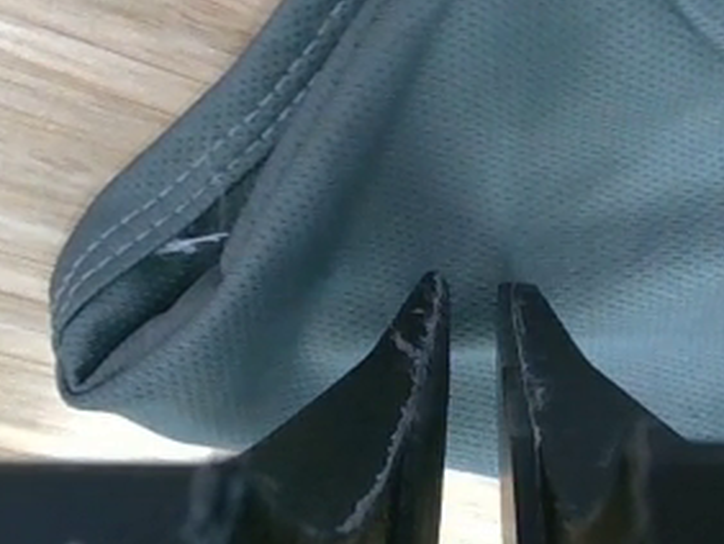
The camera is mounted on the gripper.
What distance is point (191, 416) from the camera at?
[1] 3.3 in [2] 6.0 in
[2] 6.0 in
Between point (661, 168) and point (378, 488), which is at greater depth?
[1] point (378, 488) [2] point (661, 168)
[2] point (661, 168)
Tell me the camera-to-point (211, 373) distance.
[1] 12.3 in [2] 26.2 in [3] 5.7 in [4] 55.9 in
[3] 5.7 in
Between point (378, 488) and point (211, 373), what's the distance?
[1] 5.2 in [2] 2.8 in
[2] 2.8 in
